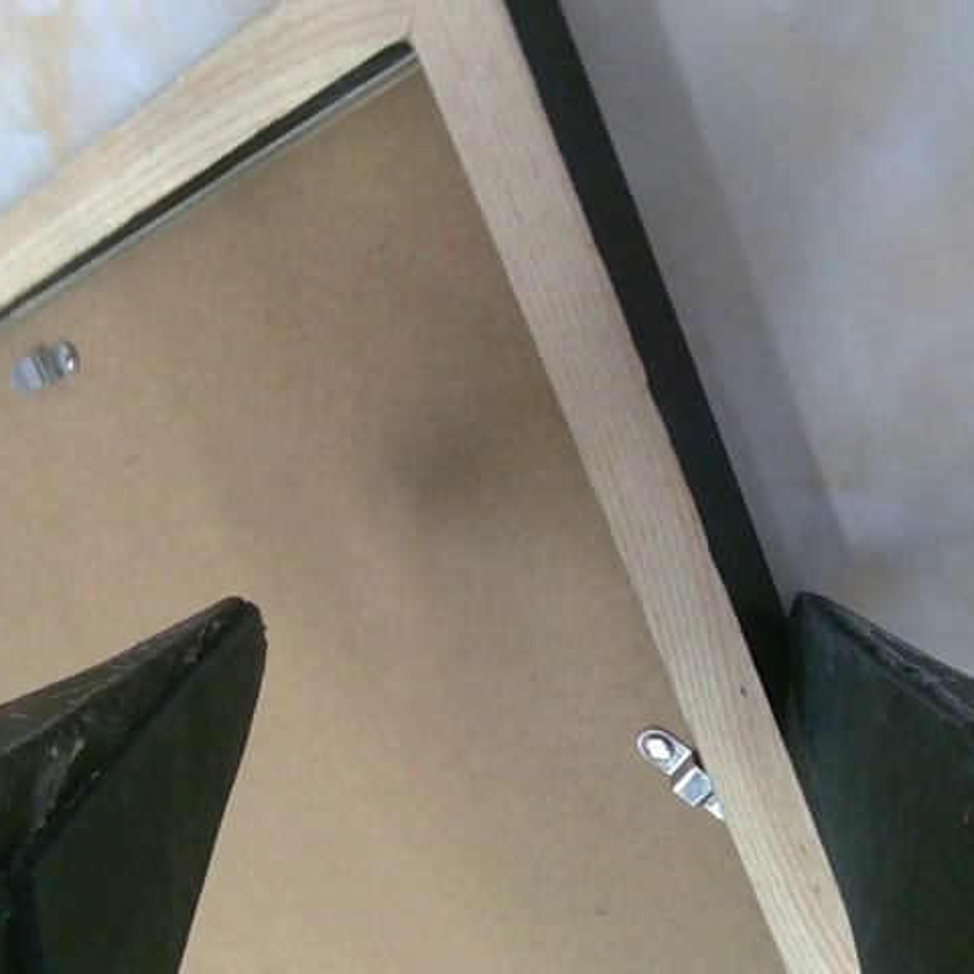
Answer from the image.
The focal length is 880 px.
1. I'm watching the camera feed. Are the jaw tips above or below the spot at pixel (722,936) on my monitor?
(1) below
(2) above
(2)
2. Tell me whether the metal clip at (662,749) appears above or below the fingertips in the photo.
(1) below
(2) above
(1)
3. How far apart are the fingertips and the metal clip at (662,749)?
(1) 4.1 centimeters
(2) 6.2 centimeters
(1)
